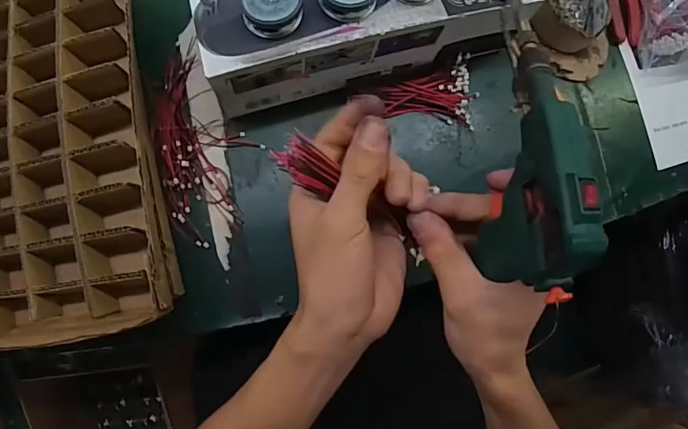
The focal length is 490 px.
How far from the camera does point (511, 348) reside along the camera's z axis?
29.8cm

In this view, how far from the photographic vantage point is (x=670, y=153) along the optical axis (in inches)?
18.39

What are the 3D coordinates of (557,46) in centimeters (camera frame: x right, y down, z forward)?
(23.0, -17.1, 45.8)

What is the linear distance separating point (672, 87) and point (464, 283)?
0.419 metres

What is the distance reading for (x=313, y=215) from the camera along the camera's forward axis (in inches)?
11.28

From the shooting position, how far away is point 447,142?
452 millimetres

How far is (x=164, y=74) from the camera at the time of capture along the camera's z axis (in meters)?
0.430

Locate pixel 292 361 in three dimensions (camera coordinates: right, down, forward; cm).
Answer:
(-3.1, 9.2, 29.3)

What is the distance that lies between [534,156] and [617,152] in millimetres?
301

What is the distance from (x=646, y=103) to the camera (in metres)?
0.469

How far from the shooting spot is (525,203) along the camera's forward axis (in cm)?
25.3

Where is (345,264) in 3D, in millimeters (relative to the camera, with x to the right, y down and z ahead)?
(1, 29, 275)

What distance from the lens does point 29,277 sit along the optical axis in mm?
320

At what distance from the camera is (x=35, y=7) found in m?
0.347
